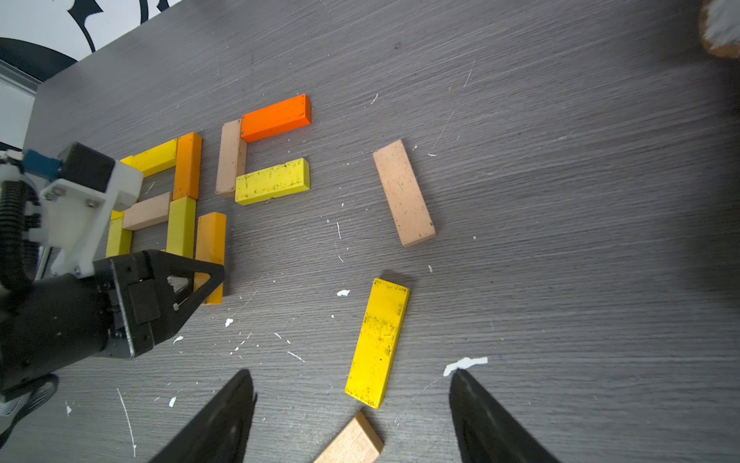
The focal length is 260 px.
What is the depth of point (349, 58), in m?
0.30
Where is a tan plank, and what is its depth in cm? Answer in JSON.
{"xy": [412, 219], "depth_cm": 22.0}
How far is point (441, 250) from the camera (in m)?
0.22
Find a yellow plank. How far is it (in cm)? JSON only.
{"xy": [181, 225], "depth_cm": 32.2}
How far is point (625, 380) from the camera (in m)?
0.16
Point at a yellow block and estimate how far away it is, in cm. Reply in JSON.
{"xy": [374, 352], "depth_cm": 21.0}
